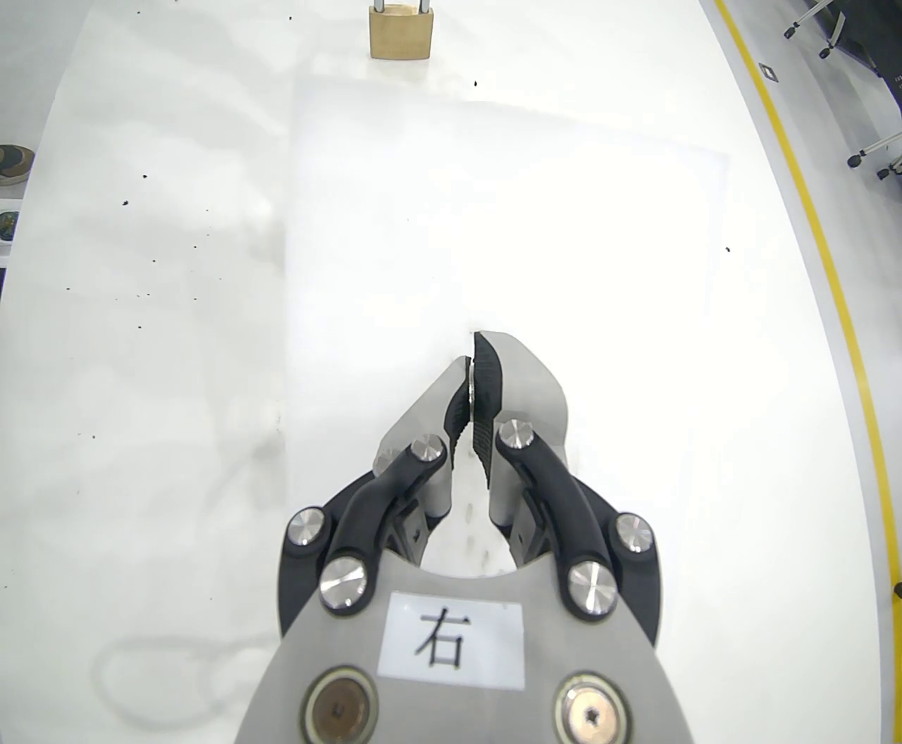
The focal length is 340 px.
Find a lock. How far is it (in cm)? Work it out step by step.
Position in the image: (400, 36)
Edge pixels: (369, 30), (432, 30)
Size in pixels = 432 − 369 = 63 px
Physical size ≈ 4.5 cm
Distance = focal length × physical size ÷ size in pixels = 340 × 4.5 ÷ 63 = 24.3 cm
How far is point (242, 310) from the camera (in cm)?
19.0
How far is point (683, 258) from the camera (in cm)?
25.6
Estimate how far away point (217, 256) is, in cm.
19.4
